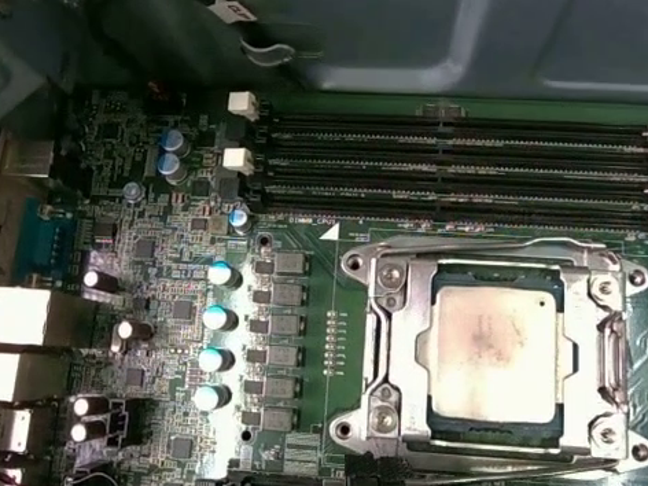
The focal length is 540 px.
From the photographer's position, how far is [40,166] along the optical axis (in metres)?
0.178

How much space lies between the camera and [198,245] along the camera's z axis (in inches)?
7.63

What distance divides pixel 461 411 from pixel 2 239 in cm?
15.8

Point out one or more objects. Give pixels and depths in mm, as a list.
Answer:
- cpu cover [402, 345]: 173 mm

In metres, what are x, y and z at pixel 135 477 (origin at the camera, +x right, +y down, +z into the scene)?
(-0.063, 0.078, 0.179)

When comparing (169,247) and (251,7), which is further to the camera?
(169,247)

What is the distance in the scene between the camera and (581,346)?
0.166 metres

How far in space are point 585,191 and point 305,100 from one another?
10.3cm

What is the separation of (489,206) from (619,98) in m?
0.061

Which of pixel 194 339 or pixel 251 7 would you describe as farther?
pixel 194 339

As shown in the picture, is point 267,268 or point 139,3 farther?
point 267,268

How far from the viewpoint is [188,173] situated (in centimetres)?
20.0

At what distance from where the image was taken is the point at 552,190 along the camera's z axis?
18.2 cm

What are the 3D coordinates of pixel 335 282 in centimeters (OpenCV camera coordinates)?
(0.4, 1.4, 18.6)

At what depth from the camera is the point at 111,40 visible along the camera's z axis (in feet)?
0.568

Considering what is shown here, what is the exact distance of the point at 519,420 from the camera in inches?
6.42

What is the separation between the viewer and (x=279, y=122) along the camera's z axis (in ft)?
0.642

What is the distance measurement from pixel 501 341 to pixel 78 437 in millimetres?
138
